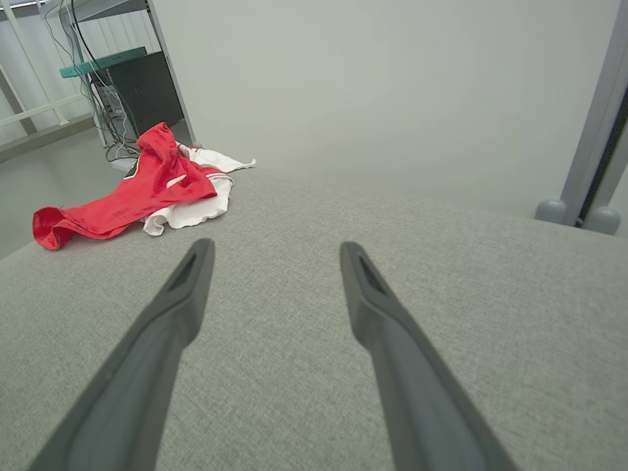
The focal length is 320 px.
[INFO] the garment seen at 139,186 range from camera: 0.415 metres.
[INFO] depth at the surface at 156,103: 2.192 metres.
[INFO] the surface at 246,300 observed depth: 0.260 metres.
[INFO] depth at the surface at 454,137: 0.584 metres.
